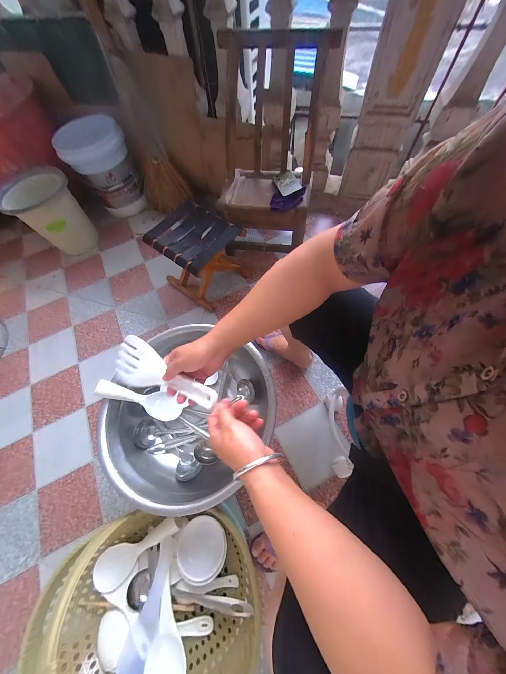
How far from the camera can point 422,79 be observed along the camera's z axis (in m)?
0.667

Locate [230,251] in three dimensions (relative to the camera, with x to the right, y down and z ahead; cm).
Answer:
(-10.4, -38.7, 100.9)

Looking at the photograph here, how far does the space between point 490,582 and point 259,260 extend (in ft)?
3.421

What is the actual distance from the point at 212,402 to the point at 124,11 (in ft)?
4.957

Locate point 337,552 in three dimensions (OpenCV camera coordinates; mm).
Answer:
(81, 207, 214)

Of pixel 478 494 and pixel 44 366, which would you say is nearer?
pixel 478 494

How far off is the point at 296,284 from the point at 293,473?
2.026ft

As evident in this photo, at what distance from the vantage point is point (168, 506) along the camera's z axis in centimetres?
40.0

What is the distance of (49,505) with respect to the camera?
2.241 ft

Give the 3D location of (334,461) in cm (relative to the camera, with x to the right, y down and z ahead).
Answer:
(23.8, 36.4, 65.0)

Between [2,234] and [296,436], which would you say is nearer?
[296,436]

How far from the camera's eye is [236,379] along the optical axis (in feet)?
1.887

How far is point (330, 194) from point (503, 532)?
1299 millimetres

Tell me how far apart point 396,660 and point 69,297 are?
4.442 feet

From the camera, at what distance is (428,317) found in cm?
22.9

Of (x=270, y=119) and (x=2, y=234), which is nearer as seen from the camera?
(x=270, y=119)

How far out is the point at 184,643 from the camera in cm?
42.3

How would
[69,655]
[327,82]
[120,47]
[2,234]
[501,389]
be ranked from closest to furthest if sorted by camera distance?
[501,389], [69,655], [327,82], [120,47], [2,234]

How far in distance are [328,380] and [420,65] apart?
962 mm

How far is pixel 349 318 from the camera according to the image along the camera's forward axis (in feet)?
1.433

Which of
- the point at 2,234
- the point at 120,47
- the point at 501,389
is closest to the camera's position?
the point at 501,389

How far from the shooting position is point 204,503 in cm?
39.7

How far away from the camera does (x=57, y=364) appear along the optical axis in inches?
35.63
